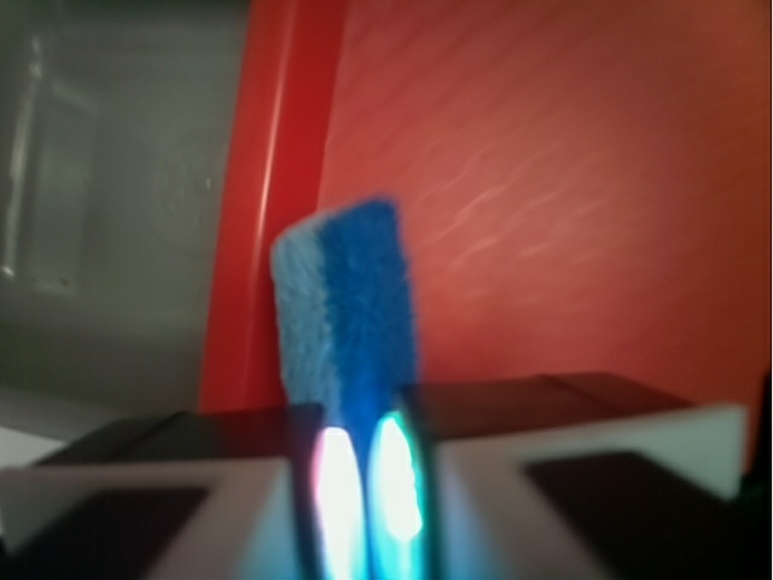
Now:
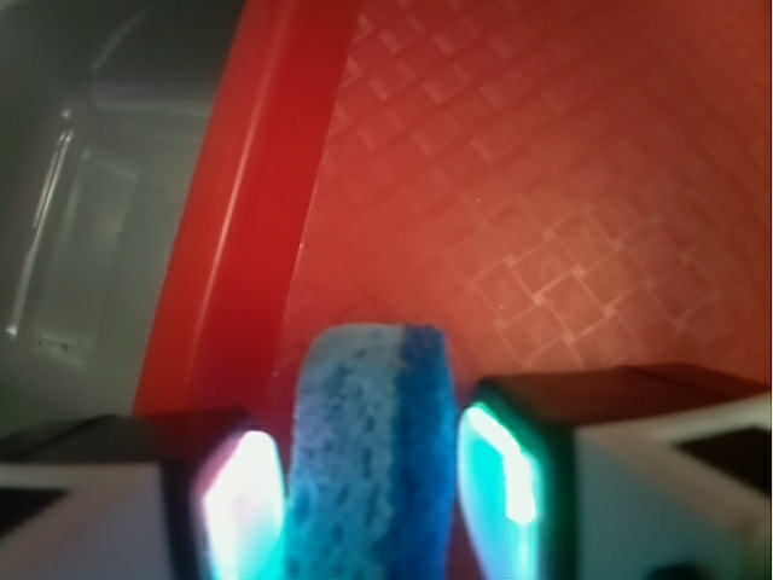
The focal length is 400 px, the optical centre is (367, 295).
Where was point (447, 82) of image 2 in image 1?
out of view
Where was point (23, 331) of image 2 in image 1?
[20, 272]
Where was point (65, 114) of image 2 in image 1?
[35, 44]
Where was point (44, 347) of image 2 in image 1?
[43, 285]
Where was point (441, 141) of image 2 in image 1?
[442, 41]
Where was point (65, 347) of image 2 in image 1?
[66, 282]
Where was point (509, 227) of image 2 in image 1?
[503, 113]
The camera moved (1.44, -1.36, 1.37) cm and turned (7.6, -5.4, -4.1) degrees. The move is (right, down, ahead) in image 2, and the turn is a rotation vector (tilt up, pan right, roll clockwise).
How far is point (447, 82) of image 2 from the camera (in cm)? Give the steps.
In image 1: out of view, so can't triangulate
Depth by eye ≈ 8.0 cm
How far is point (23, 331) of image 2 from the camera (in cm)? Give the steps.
In image 1: (20, 272)
Lens distortion: too large to triangulate
Depth by eye ≈ 16.2 cm
